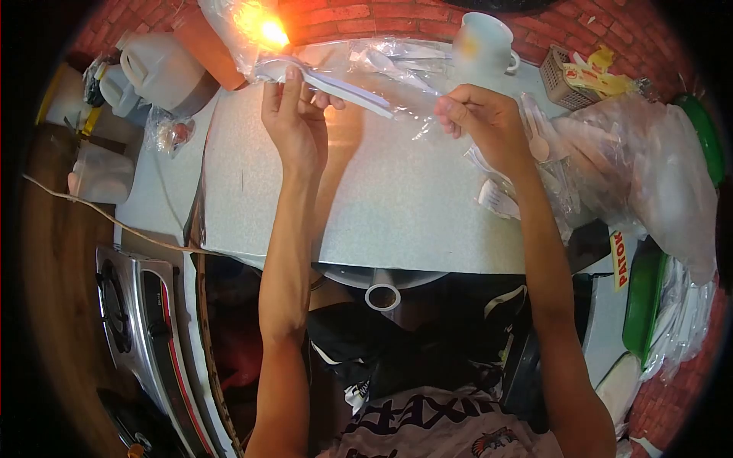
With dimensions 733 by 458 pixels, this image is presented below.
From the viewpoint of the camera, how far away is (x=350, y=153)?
1.126 feet

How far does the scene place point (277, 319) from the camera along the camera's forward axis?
29.7 cm

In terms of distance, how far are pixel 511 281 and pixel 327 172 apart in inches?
20.28

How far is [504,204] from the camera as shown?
0.314 meters

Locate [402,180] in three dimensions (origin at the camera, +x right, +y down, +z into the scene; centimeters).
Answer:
(3.8, -7.9, 33.6)

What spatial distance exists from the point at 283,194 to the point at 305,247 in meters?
0.078

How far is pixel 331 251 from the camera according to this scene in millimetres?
339

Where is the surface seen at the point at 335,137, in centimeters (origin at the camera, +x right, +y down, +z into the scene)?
(-6.5, -15.4, 34.5)

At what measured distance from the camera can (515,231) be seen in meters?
0.322

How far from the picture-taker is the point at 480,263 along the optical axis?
0.327m

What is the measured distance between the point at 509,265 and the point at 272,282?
1.159 feet

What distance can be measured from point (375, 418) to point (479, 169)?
398mm

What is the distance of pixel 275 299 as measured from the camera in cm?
29.4

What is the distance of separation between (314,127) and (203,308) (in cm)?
39.7

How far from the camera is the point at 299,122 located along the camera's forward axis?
0.210 m

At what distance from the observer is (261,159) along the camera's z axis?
0.350 m

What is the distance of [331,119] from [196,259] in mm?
356

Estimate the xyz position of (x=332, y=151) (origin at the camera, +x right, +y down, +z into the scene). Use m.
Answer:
(-0.069, -0.129, 0.343)
